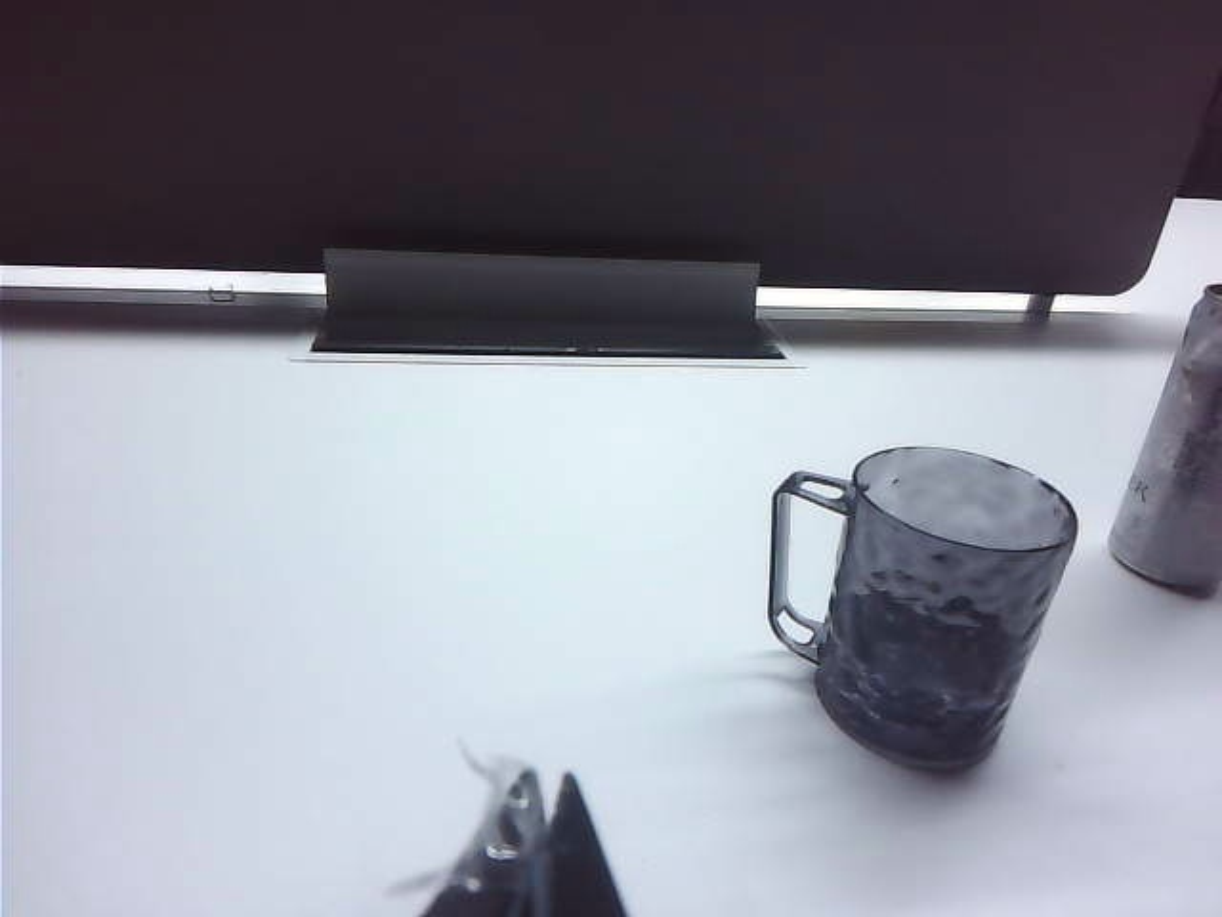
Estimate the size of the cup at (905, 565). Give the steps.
True size ≈ 11.6 cm
Endpoints: (842, 727), (951, 450)
Apparent size = sqrt((951 - 842)^2 + (727 - 450)^2) = 298 px
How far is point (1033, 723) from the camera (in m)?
0.349
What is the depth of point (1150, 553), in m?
0.445
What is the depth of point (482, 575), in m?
0.411
